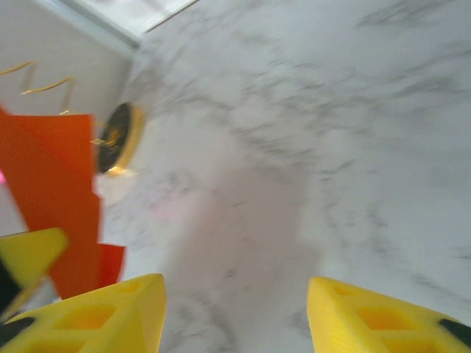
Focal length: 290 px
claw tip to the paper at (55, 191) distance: 17.6 cm
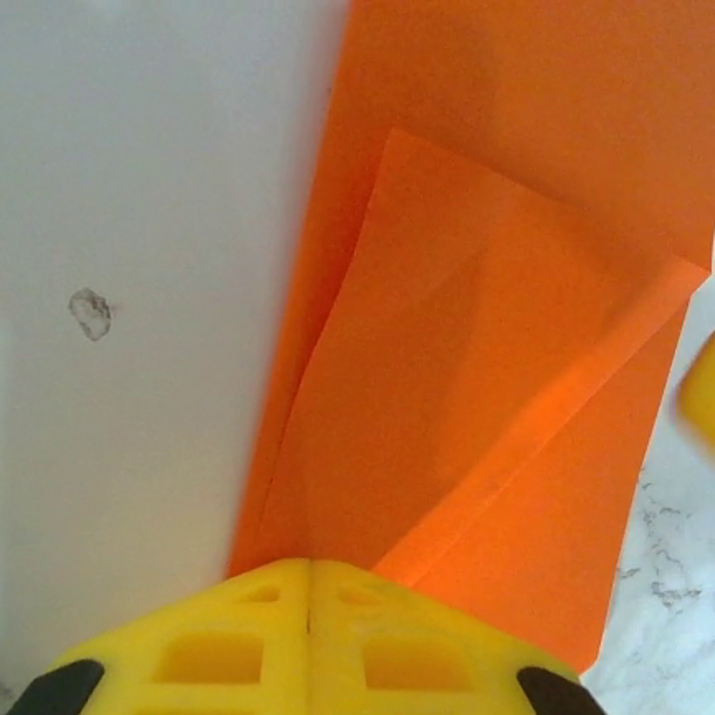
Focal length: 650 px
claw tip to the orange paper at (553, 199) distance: 7.2 cm
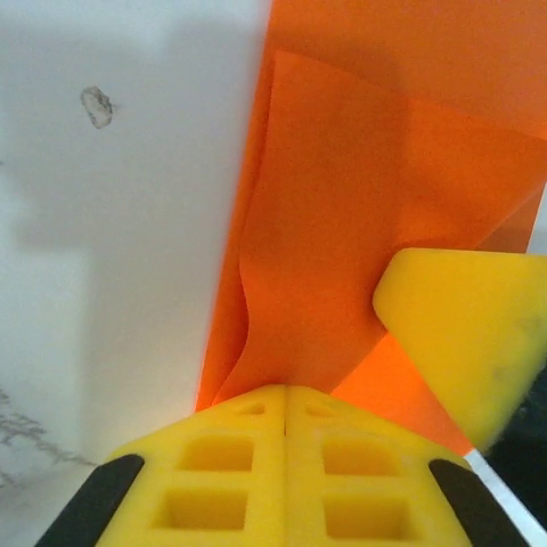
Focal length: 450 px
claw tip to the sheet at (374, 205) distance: 4.7 cm
